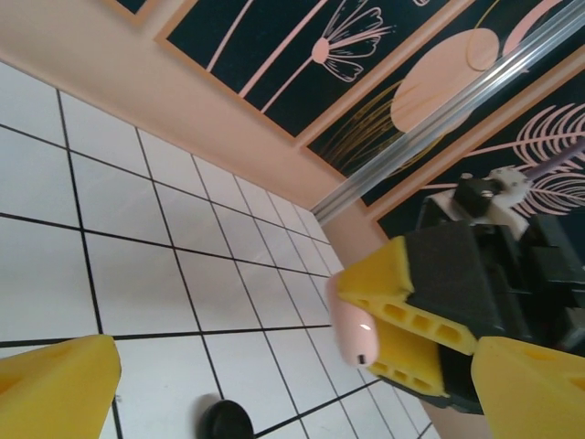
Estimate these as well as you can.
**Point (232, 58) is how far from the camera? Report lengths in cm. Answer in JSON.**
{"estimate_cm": 50.5}

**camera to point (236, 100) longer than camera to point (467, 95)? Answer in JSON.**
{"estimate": false}

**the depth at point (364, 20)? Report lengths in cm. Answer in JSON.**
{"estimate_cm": 54.7}

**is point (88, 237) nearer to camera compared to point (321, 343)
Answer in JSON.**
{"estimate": true}

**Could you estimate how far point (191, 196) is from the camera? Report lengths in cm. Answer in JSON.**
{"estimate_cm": 48.8}

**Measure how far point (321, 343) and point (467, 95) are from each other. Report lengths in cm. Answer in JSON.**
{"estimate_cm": 64.4}

